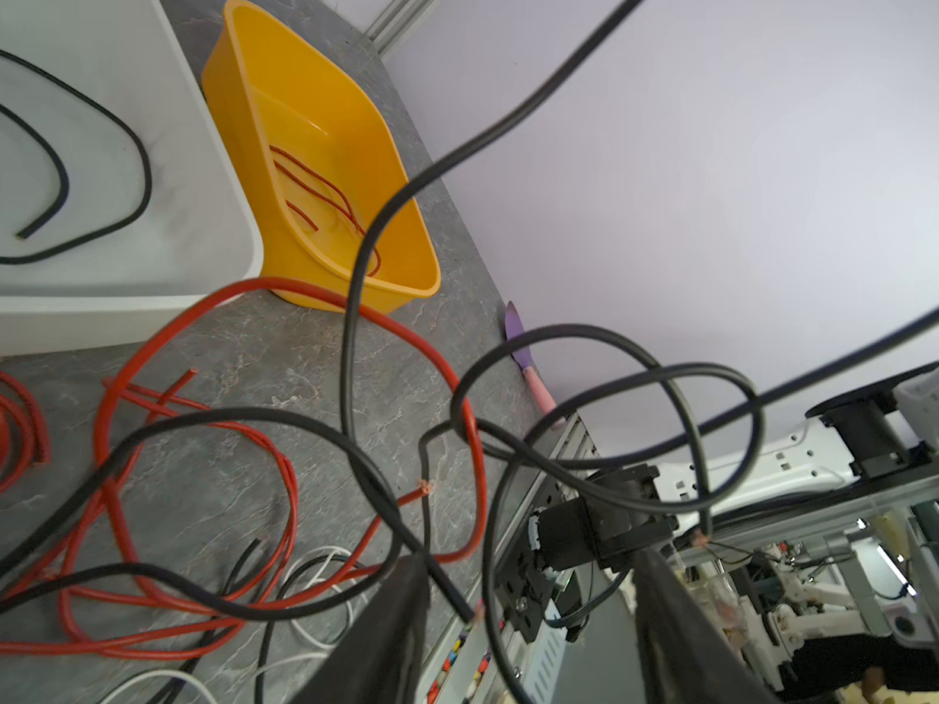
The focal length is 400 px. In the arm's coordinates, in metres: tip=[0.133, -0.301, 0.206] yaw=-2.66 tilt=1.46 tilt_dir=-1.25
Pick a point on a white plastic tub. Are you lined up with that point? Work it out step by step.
White plastic tub: pixel (62, 307)
Where the gripper would land, going straight down: below the picture
Error right in the picture ~ -0.112 m
Error up in the picture ~ 0.083 m
Picture right, in the arm's axes = (cos(yaw), sin(yaw)) = (cos(-2.66), sin(-2.66)) = (-0.886, -0.463)
Picture up, in the arm's axes = (-sin(yaw), cos(yaw)) = (0.463, -0.886)
Move = error right * picture right + error up * picture up = -0.112 * (-0.886, -0.463) + 0.083 * (0.463, -0.886) = (0.138, -0.022) m
Target = tip + move = (0.133, -0.301) + (0.138, -0.022) = (0.271, -0.323) m
Distance to move = sqrt(0.138**2 + (-0.022)**2) = 0.140 m
Lined up (within 0.02 m)? 0.140 >= 0.02, so no
